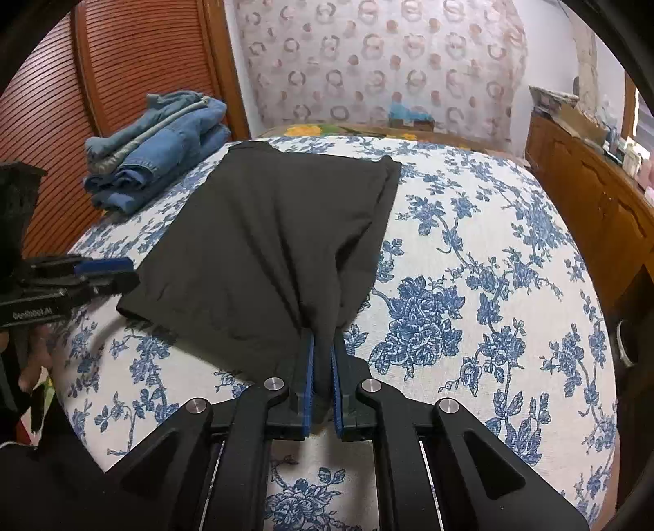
From where this photo was taken, how far away is pixel (405, 190)? Maybe 234 mm.
Find the distance between pixel (496, 378) and the camera. The depth is 103 mm.
please estimate depth for pixel (150, 204) About 306 mm.
